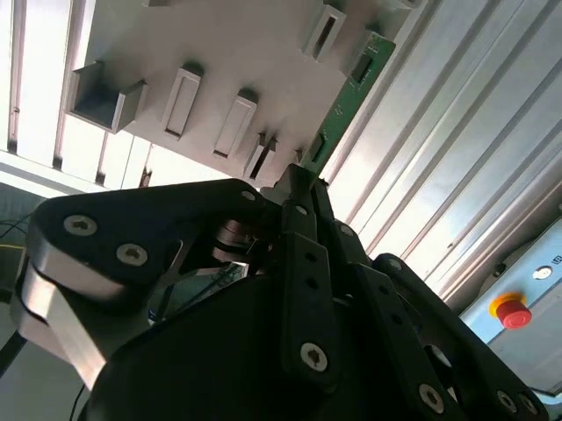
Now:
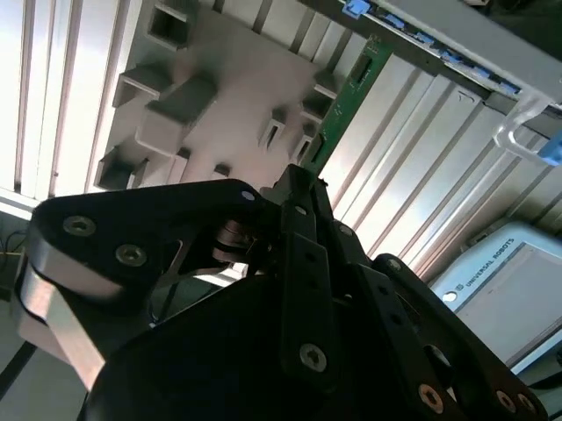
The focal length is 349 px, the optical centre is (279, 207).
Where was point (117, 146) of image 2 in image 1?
[101, 60]
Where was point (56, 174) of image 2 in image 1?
[18, 110]
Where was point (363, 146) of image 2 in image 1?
[444, 64]
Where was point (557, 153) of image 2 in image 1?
out of view
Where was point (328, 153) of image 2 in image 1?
moved
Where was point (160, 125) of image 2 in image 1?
out of view
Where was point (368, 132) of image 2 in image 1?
[454, 42]
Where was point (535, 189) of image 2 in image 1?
out of view
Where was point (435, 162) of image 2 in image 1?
[540, 89]
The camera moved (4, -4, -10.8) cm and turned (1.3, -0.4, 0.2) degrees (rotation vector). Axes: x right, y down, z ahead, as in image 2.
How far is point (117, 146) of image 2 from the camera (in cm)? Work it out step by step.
Match in image 1: (101, 60)
Lens distortion: small
Without the rotation = (101, 60) rotated by (-1.3, 0.4, -0.2) degrees = (105, 70)
Disparity in y = 70 - 146 = -76 px
Pixels from centre = 70 - 207 = -137 px
Depth = (focal length · move down - pixels from centre · move ahead) / disparity = (349 · (-4) - (-137) · (-10.8)) / (-76) = (-1396 - 1479.6) / (-76) = -2875.6 / (-76) = 37.8 cm
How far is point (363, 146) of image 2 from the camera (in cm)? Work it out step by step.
Match in image 1: (444, 64)
Lens distortion: small
Without the rotation = (444, 64) rotated by (-1.3, 0.4, -0.2) degrees = (445, 72)
Disparity in x = 445 - 363 = 82 px
Pixels from centre = 445 - 279 = 166 px
Depth = (focal length · move right - pixels from centre · move ahead) / disparity = (349 · 4 - 166 · (-10.8)) / 82 = (1396 - (-1792.8)) / 82 = 3188.8 / 82 = 38.9 cm
